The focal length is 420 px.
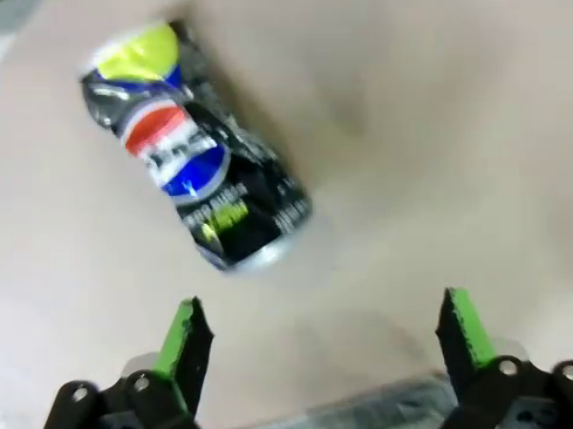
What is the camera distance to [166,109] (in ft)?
0.496

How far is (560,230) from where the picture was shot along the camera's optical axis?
193 millimetres

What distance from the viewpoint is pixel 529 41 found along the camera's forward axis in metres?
0.152

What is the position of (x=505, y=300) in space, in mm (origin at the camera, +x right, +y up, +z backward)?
(125, -50, -220)

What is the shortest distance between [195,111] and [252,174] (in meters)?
0.033

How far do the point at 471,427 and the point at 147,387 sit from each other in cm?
7.5

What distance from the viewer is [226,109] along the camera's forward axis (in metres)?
0.173

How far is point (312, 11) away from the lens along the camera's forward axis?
163mm

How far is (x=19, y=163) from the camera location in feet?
0.742

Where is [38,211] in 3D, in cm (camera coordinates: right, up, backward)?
(-15.9, 0.1, -24.1)

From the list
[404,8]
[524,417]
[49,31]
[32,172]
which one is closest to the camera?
[524,417]

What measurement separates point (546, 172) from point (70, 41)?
244mm

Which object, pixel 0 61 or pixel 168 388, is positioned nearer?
pixel 168 388

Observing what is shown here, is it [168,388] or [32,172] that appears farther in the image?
[32,172]

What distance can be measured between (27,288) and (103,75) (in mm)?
219

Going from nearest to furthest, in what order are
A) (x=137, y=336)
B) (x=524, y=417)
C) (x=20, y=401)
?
1. (x=524, y=417)
2. (x=137, y=336)
3. (x=20, y=401)

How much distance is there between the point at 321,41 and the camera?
16.9cm

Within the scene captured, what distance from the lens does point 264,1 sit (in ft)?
0.539

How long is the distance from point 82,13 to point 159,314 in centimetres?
18.6

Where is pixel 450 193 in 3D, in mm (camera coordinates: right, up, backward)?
(78, 10, -194)

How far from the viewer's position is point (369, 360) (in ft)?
0.848

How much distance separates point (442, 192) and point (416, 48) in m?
0.069

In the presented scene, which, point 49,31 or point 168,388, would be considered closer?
point 168,388
